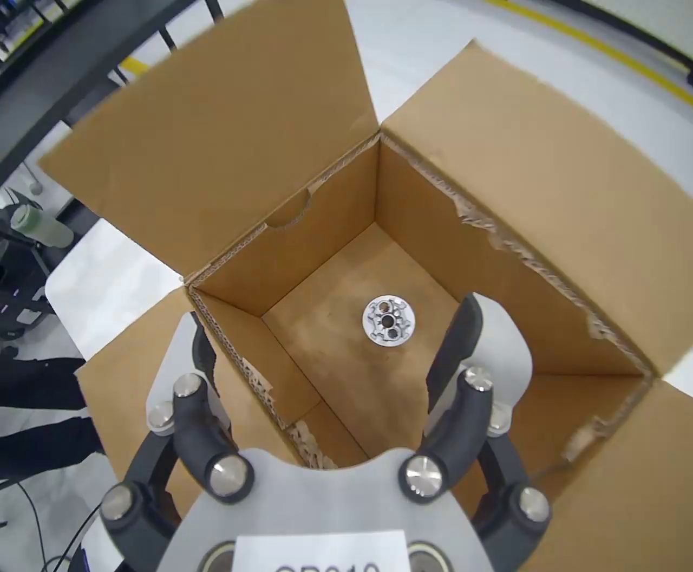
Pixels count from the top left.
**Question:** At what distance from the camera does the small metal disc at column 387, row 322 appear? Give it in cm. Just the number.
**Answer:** 29.8

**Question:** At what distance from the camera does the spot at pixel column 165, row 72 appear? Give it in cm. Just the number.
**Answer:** 14.7

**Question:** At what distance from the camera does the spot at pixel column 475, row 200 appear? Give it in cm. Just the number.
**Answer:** 21.6

